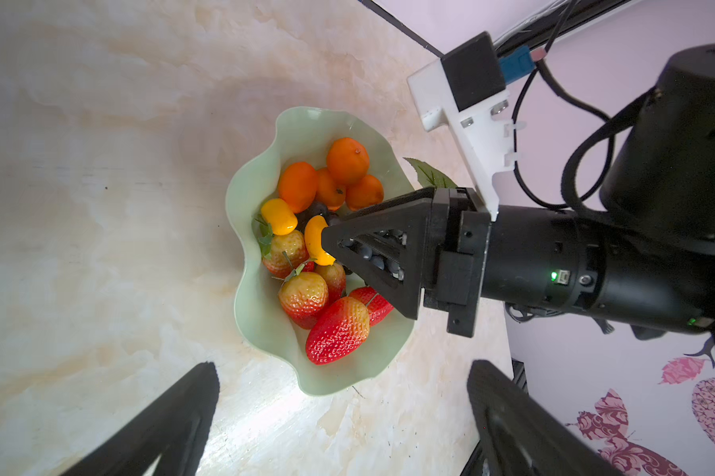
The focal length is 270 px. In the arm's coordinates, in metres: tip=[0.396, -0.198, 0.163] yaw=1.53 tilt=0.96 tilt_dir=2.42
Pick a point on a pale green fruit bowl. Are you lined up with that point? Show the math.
Pale green fruit bowl: at (256, 313)
Spot straight below the gripper: (205, 333)
Error right in the picture ≈ 0.017 m
Error up in the picture ≈ 0.015 m
Picture right, in the arm's axes = (cos(yaw), sin(yaw)) = (cos(1.53), sin(1.53)) = (0.041, 0.999)
Picture up, in the arm's axes = (-sin(yaw), cos(yaw)) = (-0.999, 0.041)
Move = error right × picture right + error up × picture up = 0.017 × (0.041, 0.999) + 0.015 × (-0.999, 0.041) = (-0.014, 0.018) m
New position = tip + move = (0.396, -0.198) + (-0.014, 0.018) = (0.382, -0.180) m
Length of the move = √((-0.014)² + 0.018²) = 0.023 m
Lined up (within 0.02 m)? 0.023 ≥ 0.02, so no
